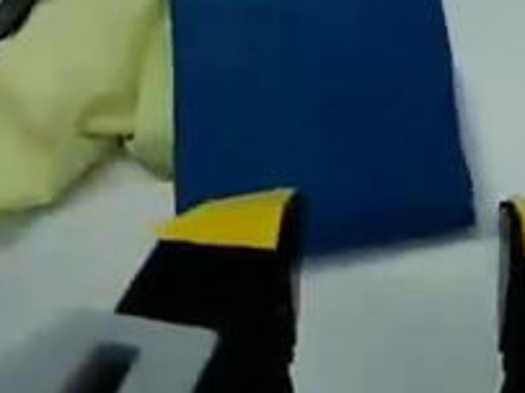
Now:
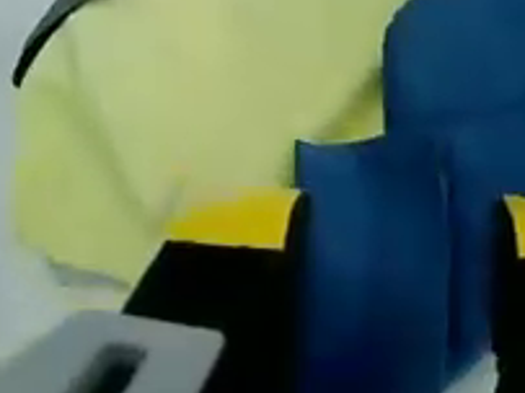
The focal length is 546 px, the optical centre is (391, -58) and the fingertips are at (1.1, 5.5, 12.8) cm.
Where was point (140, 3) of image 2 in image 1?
[41, 31]
